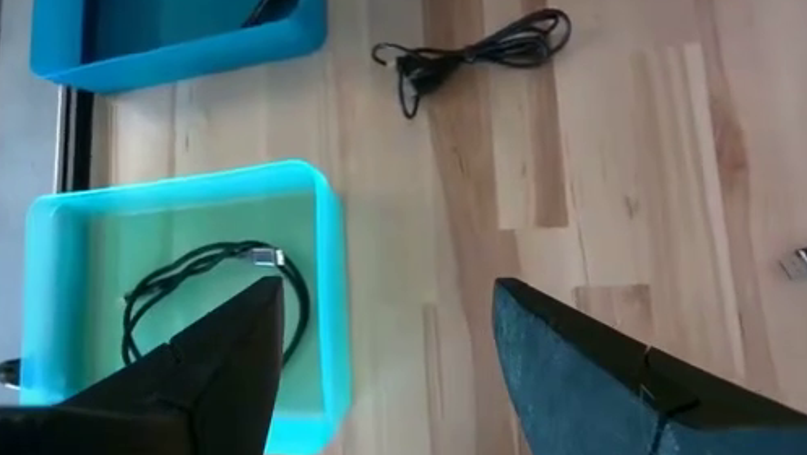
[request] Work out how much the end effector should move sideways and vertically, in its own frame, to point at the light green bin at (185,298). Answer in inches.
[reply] left: 5.5 in and down: 5.9 in
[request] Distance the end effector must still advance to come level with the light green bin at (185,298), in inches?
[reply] 11.2 in
